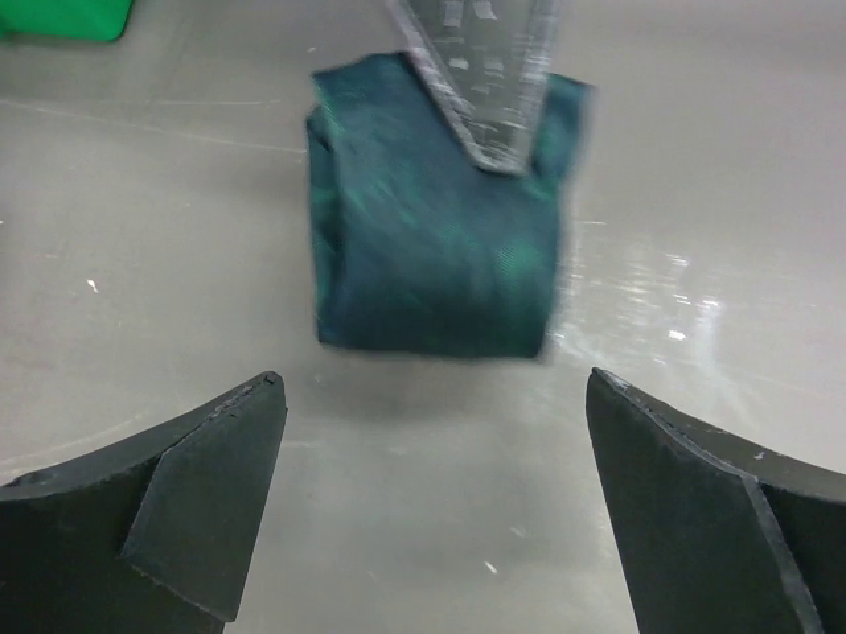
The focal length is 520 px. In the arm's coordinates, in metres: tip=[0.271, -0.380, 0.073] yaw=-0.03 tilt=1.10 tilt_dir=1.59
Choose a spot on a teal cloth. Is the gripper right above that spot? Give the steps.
Teal cloth: at (436, 250)
Going straight down, the gripper lands at: (447, 397)
Gap right in the picture ≈ 0.004 m
Gap up in the picture ≈ 0.027 m
Picture right, in the arm's axes = (cos(yaw), sin(yaw)) = (cos(-0.03), sin(-0.03)) = (1.000, -0.030)
Picture up, in the arm's axes = (-sin(yaw), cos(yaw)) = (0.030, 1.000)
Move = gap right · picture right + gap up · picture up = 0.004 · (1.000, -0.030) + 0.027 · (0.030, 1.000) = (0.005, 0.027) m
Target = tip + move = (0.271, -0.380) + (0.005, 0.027) = (0.276, -0.353) m
Length of the move = √(0.005² + 0.027²) = 0.027 m
Lined up (within 0.02 m)? 0.027 ≥ 0.02, so no
